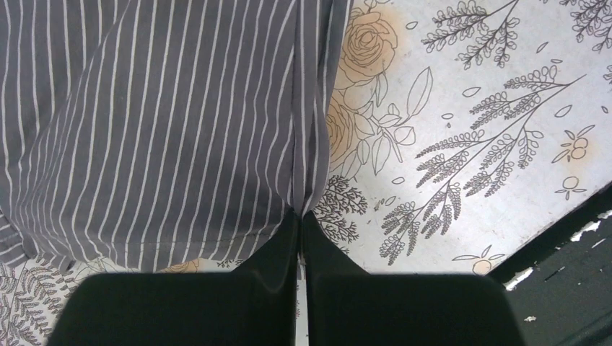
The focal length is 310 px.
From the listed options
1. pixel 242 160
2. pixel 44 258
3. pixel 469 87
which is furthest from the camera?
pixel 44 258

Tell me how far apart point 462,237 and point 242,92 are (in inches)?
4.80

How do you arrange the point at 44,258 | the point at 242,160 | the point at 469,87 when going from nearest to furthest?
1. the point at 469,87
2. the point at 242,160
3. the point at 44,258

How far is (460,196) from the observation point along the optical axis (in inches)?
5.48

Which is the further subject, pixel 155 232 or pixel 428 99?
pixel 155 232

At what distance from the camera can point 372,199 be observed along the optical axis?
146mm

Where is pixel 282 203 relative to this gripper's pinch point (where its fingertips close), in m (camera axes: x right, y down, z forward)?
(-0.010, -0.005, 0.003)

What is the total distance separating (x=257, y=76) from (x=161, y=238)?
101 mm

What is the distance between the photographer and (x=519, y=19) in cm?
11.9

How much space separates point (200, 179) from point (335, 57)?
87mm

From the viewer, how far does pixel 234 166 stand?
150mm

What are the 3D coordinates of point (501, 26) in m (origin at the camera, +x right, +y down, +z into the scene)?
(0.076, -0.059, 0.121)

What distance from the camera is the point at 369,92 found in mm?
135

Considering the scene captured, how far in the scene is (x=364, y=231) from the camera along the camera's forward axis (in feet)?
0.493

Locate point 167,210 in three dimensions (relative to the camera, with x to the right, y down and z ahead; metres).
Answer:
(-0.073, 0.018, 0.161)

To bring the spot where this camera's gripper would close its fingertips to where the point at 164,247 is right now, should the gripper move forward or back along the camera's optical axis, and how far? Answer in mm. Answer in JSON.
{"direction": "forward", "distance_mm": 20}

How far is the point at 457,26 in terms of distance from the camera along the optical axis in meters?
0.123

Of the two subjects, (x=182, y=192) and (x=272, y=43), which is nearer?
(x=272, y=43)

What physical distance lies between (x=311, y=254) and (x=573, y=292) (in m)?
0.134

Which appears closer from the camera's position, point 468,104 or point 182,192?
point 468,104

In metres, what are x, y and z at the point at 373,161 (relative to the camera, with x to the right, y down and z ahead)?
(0.030, -0.007, 0.141)

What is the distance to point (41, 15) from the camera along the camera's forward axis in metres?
0.146

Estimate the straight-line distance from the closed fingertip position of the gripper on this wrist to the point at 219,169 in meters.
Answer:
0.046

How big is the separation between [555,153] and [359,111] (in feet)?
0.276

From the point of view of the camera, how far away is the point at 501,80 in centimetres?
12.5

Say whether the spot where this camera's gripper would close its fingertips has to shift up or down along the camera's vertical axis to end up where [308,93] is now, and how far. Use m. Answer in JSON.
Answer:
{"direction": "up", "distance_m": 0.055}

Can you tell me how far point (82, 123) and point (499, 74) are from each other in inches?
7.72
